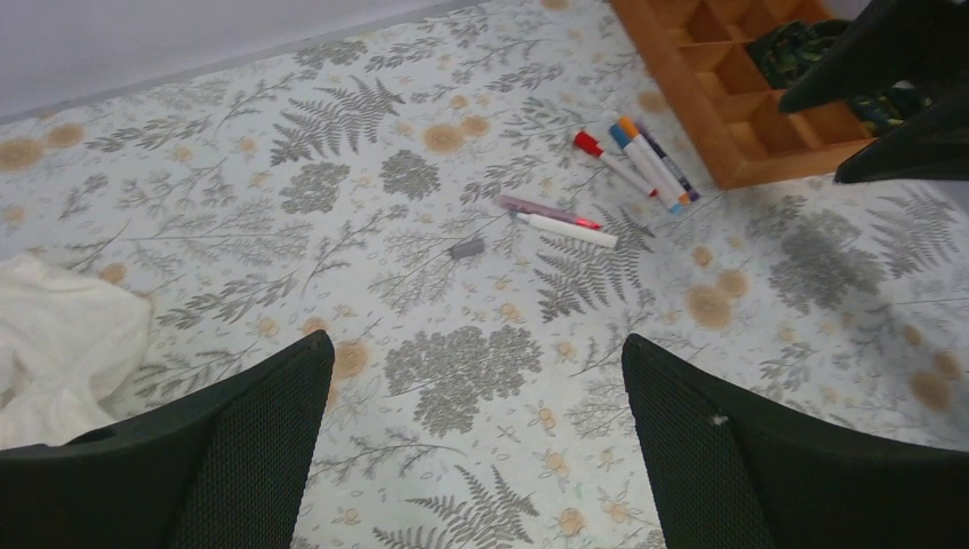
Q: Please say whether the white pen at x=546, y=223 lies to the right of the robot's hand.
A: Yes
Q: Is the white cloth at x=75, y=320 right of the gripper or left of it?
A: I'd say left.
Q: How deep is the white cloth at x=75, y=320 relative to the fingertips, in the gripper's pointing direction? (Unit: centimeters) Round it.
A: 13 cm along the approach axis.
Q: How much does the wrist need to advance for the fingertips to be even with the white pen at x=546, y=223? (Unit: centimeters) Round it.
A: 27 cm from the fingertips.
